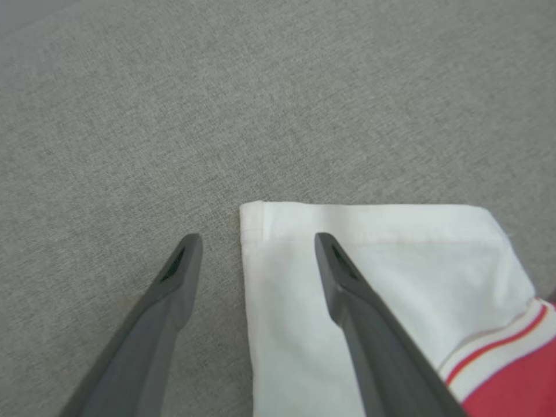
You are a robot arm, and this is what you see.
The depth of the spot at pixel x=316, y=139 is 14.1 centimeters.
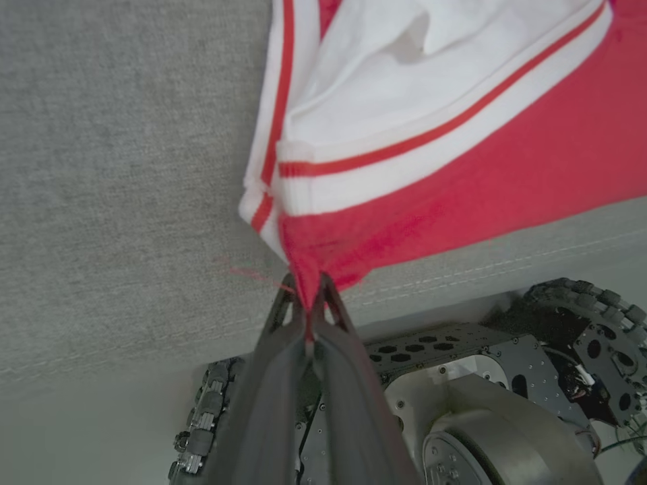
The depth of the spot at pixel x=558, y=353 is 44.0 centimeters.
